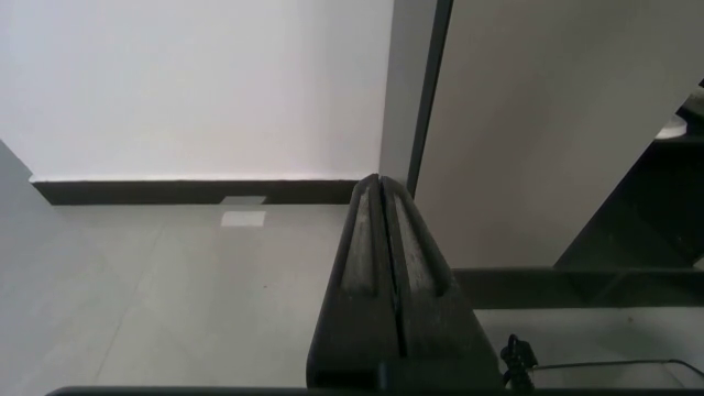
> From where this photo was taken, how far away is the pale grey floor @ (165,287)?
28.9 inches
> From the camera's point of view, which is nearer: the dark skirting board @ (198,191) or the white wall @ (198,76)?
The white wall
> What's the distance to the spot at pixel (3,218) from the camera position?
32.7 inches
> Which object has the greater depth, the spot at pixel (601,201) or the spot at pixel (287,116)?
The spot at pixel (287,116)
